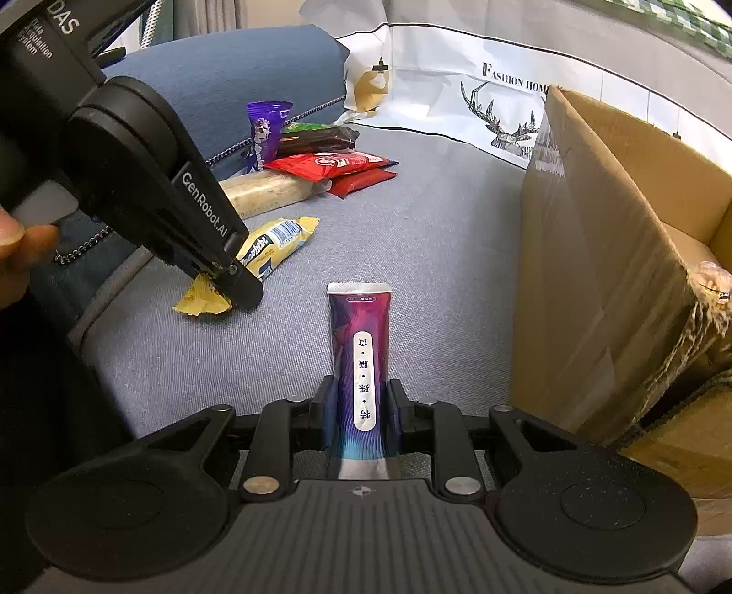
1. quick q: the purple gradient sachet at pixel (361,366) under 7.5 cm from the cam? (Y/N)
N
2. Check: the spot at pixel (208,386) nearer than 7.2 cm to camera? (Y/N)
N
3. What is the distance between the camera and the spot at pixel (451,449)?
7.0 cm
4. From where the camera sits, does the spot at pixel (348,401) lie nearer than the spot at pixel (303,420)? (Y/N)
N
5. Now find how far the spot at pixel (237,186) is from the purple gradient sachet at pixel (361,366).
21.8 cm
6. Where along the depth axis is the spot at pixel (569,412), counting from the camera?
8.7 cm
